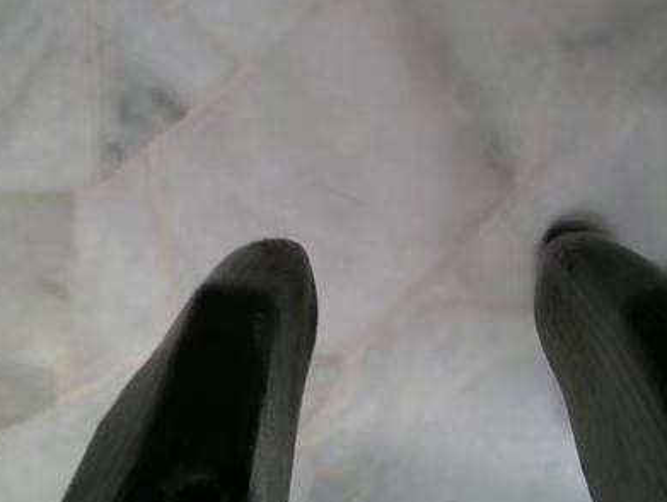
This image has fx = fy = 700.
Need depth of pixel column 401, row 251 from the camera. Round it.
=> 67 cm
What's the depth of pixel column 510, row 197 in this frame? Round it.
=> 65 cm
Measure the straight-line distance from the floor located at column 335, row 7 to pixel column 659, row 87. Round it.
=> 32 cm
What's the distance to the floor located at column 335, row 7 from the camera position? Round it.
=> 68 cm
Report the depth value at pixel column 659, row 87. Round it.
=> 62 cm
